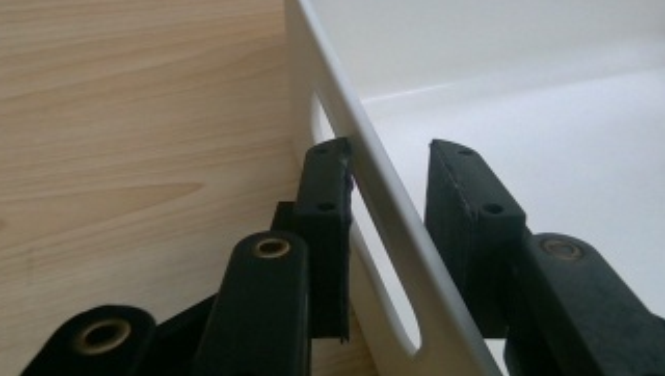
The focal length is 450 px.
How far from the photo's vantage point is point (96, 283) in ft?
0.537

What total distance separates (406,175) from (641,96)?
0.146 meters

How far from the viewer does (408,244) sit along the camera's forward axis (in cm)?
8.2

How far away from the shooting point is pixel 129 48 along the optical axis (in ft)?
0.750

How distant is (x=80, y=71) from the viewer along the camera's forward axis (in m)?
0.218

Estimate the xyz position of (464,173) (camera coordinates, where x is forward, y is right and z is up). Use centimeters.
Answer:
(8.7, 2.6, 0.3)

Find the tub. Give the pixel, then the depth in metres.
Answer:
(570, 48), 0.241 metres

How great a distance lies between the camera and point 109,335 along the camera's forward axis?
0.204ft

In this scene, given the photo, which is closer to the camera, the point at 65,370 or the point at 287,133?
the point at 65,370

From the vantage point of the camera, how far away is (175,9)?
24.8 centimetres

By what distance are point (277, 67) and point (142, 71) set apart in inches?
2.59

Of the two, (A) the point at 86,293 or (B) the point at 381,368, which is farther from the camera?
(A) the point at 86,293

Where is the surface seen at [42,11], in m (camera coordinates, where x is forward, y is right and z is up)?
(0.240, -0.155, 0.094)

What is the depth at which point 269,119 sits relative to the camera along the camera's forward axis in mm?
210

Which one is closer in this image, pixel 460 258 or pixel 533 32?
pixel 460 258

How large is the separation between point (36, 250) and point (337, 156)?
0.443 feet

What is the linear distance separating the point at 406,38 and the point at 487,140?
61 millimetres

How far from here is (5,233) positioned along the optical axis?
0.171 m
